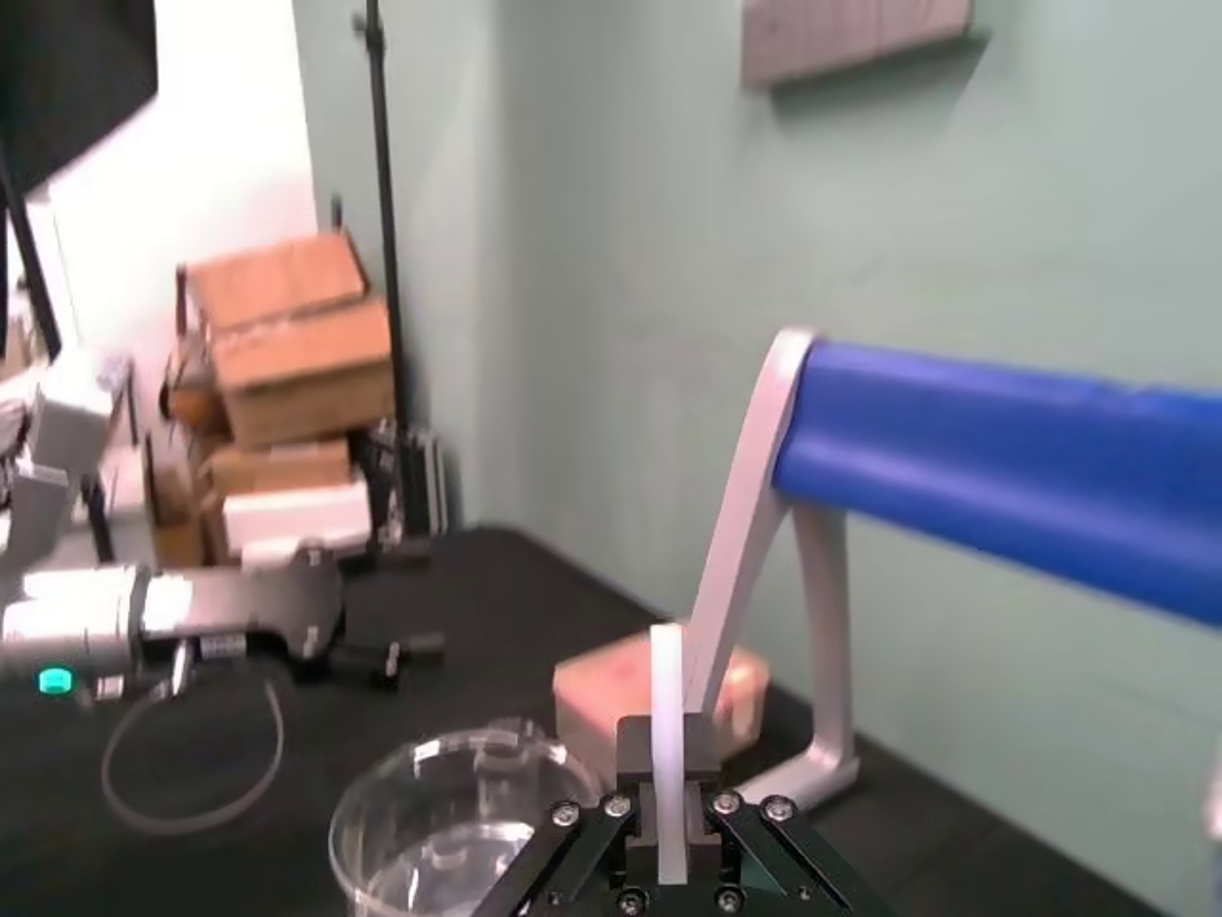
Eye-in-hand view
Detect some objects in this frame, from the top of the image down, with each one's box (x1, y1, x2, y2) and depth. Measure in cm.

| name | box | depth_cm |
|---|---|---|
| black softbox light | [0, 0, 158, 227] | 102.2 |
| black light stand | [0, 141, 115, 564] | 101.3 |
| cardboard box | [187, 233, 393, 449] | 170.7 |
| blue and white rack | [684, 331, 1222, 806] | 24.3 |
| cardboard box | [200, 439, 351, 497] | 166.6 |
| cardboard box | [145, 464, 208, 569] | 203.4 |
| white box | [223, 476, 370, 556] | 169.2 |
| pink box | [554, 632, 769, 789] | 46.3 |
| clear glass bowl | [328, 722, 598, 917] | 30.2 |

